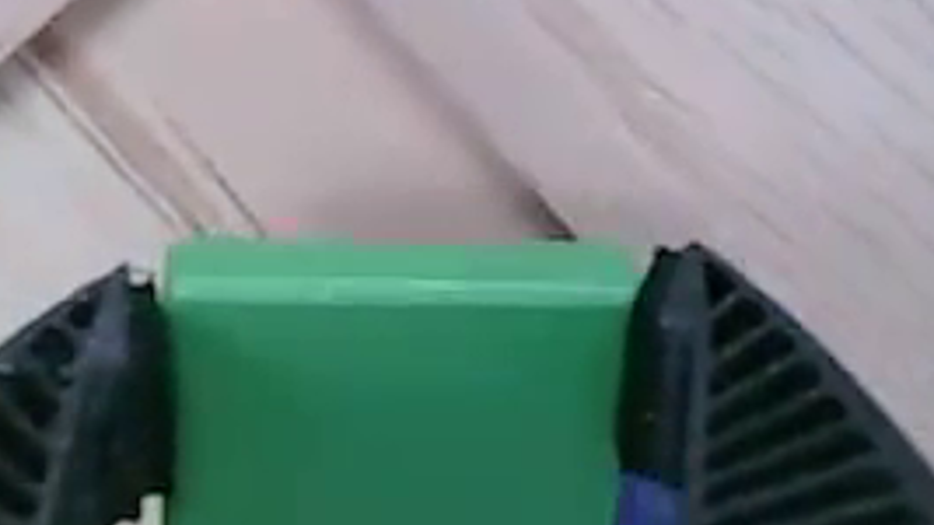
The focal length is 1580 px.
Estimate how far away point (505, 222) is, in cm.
14.7
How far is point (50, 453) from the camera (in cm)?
10.7
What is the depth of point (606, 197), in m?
0.150
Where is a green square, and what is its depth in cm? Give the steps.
Pixel: (397, 414)
Opposite edges: (180, 451), (613, 451)
Size in pixels = 613 − 180 = 433 px
Physical size ≈ 3.6 cm
Depth = focal length × physical size ÷ size in pixels = 1580 × 3.6 ÷ 433 = 13.1 cm
